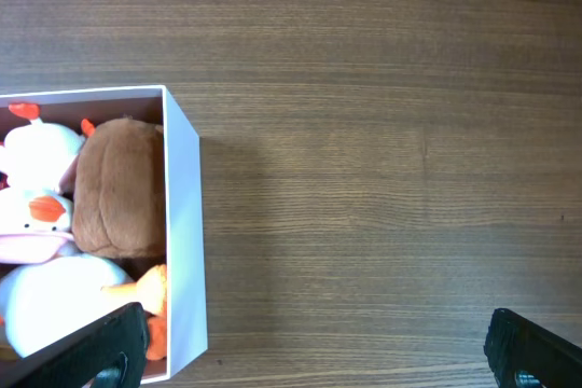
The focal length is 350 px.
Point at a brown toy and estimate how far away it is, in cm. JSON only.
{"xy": [119, 216], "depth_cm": 23.2}
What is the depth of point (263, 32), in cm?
36.4
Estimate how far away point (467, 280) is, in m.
0.316
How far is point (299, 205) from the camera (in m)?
0.322
